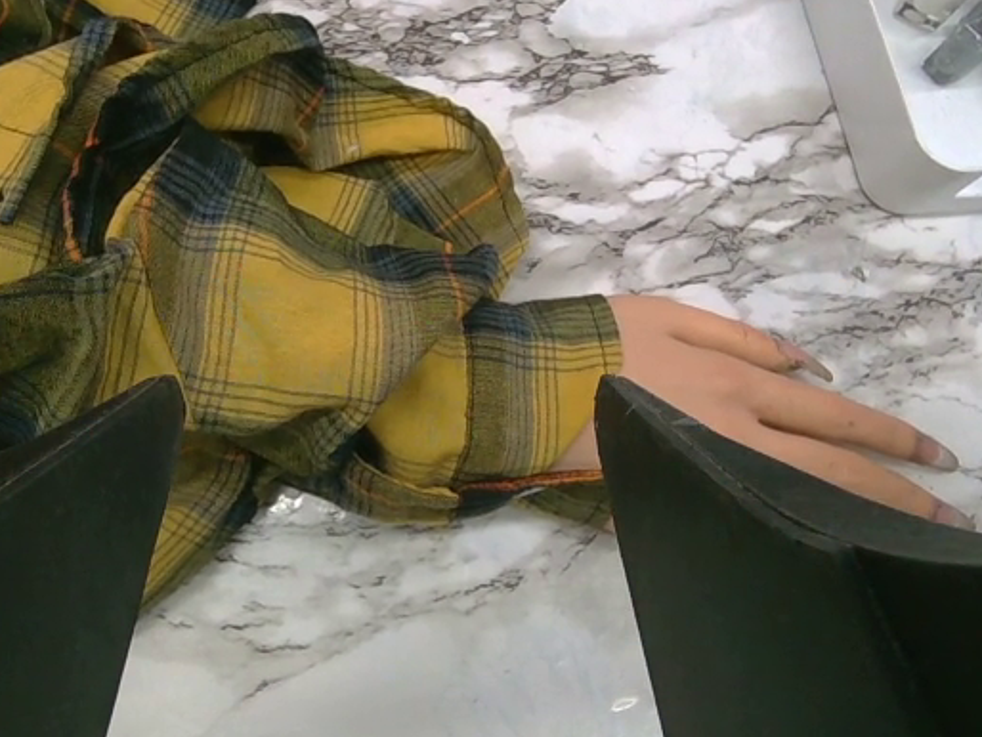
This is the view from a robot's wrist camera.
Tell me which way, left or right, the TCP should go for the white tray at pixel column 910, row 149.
right
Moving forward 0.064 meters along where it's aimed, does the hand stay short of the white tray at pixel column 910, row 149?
yes
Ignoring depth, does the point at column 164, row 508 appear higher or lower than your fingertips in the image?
lower
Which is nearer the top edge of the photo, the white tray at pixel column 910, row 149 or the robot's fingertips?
the white tray at pixel column 910, row 149
